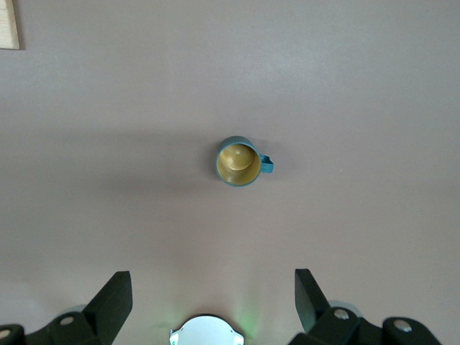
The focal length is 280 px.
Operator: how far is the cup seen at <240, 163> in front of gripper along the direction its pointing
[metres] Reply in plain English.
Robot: In the pointing direction, the distance still to close between the jaws and the cup seen at <240, 163> is 0.43 m.
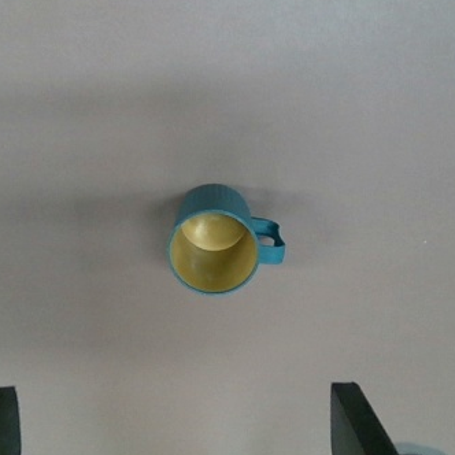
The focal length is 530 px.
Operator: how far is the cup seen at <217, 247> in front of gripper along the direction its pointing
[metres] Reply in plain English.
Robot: In the pointing direction, the distance still to close between the jaws and the cup seen at <217, 247> is 0.40 m.
